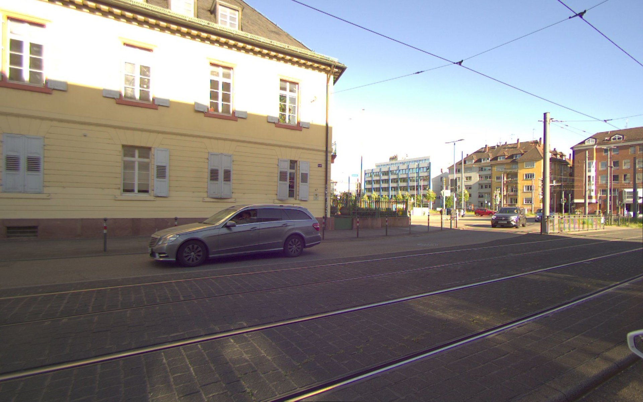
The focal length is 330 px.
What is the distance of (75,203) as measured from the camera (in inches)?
503

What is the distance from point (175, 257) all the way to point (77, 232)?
256 inches

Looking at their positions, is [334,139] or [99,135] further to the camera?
[334,139]

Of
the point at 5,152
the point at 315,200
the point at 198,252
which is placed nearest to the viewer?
the point at 198,252

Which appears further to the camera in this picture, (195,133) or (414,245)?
(195,133)

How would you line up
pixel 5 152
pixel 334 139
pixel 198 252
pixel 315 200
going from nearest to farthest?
1. pixel 198 252
2. pixel 5 152
3. pixel 315 200
4. pixel 334 139

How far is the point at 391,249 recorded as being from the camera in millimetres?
10976

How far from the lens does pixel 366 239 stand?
14.7m

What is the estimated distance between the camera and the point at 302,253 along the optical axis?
1004 cm

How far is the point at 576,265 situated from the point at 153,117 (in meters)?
15.6

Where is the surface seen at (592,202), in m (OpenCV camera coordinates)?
(55.82, -0.14, 68.42)

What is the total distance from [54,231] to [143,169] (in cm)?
393

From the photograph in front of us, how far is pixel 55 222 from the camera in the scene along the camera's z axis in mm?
12442

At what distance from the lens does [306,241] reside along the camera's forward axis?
32.9ft

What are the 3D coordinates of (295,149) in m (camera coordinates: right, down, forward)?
(-1.54, -2.76, 17.61)

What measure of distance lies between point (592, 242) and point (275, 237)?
40.5ft

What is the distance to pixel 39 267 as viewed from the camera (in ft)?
25.1

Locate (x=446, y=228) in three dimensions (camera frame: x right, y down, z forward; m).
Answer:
(7.54, 1.50, 20.30)

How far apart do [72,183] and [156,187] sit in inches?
113

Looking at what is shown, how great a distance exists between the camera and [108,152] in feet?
43.6

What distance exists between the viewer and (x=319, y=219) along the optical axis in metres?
10.4

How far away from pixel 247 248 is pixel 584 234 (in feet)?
54.5

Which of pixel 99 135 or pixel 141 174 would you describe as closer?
pixel 99 135
